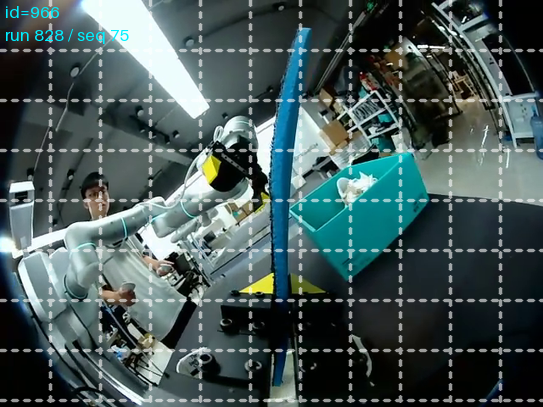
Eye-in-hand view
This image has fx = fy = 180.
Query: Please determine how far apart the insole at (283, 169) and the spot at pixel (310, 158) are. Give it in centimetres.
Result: 463 centimetres
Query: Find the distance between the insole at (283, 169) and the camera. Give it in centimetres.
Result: 7 centimetres
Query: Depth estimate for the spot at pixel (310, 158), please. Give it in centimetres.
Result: 446 centimetres
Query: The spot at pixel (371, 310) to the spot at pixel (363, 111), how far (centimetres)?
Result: 376 centimetres
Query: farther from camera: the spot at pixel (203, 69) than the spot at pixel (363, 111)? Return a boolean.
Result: False
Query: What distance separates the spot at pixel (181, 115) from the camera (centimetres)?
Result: 292 centimetres
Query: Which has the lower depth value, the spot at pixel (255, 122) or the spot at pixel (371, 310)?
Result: The spot at pixel (371, 310)
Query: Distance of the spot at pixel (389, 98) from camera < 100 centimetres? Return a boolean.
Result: False
